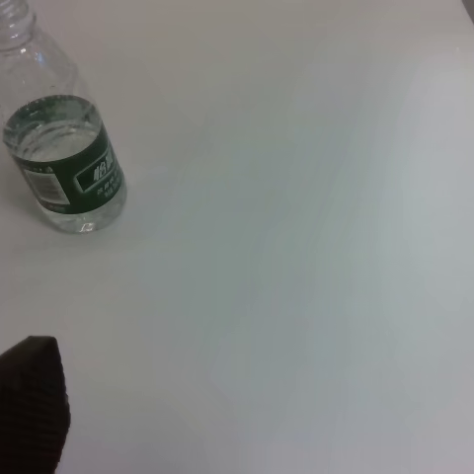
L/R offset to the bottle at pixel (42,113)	left by 5.9in
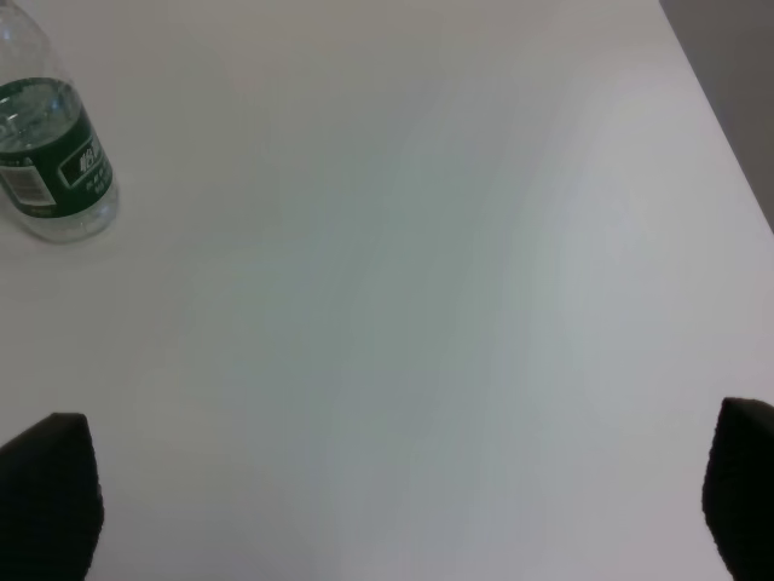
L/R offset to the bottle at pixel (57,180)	left by 7.0in
